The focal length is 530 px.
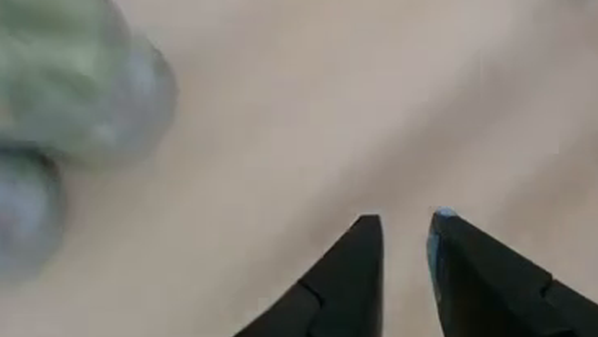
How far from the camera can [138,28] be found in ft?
0.952

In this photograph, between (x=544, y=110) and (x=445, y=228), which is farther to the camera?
(x=544, y=110)

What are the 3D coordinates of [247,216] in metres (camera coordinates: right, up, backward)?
(-0.026, -0.025, -0.282)

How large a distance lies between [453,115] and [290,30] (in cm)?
20.4

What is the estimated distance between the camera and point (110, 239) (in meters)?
0.280

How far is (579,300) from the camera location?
6.5cm

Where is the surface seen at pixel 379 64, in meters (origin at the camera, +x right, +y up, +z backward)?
(0.046, 0.058, -0.291)

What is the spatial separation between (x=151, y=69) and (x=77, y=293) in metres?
0.117

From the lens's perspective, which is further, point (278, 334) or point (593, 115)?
point (593, 115)

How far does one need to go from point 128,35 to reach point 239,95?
0.255ft

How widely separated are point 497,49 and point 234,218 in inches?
6.91

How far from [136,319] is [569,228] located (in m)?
0.347

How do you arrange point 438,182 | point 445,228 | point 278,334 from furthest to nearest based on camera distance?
point 438,182 > point 445,228 > point 278,334

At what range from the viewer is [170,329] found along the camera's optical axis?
0.906 feet

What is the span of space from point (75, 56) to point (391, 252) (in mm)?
295

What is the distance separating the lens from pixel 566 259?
0.428 m

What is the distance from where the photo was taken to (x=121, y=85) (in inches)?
8.79

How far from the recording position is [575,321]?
0.061 meters

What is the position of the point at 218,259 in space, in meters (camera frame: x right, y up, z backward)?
(-0.041, -0.046, -0.280)

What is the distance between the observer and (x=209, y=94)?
288 millimetres

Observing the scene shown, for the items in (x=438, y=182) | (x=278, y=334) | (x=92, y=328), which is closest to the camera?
(x=278, y=334)

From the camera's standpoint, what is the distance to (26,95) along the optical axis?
0.200 metres

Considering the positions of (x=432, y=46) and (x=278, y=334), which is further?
(x=432, y=46)
